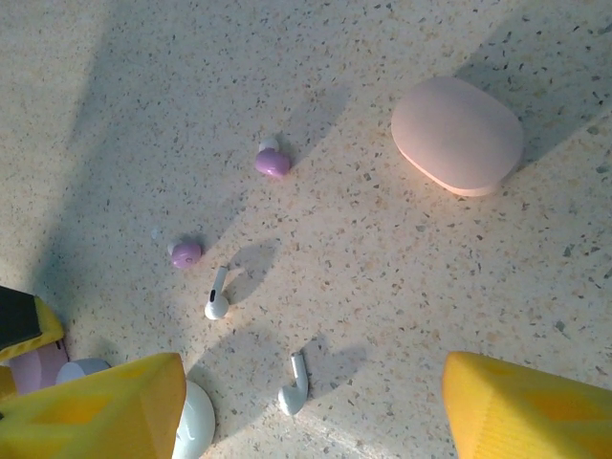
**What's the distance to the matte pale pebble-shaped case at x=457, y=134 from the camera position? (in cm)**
approximately 15.9 centimeters

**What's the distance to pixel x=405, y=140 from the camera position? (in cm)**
approximately 17.0 centimeters

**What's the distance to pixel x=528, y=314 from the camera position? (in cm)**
approximately 16.2 centimeters

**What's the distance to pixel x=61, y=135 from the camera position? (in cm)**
approximately 35.1 centimeters

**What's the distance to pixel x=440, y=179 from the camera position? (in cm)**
approximately 16.2 centimeters

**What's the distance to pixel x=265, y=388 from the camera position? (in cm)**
approximately 22.0 centimeters

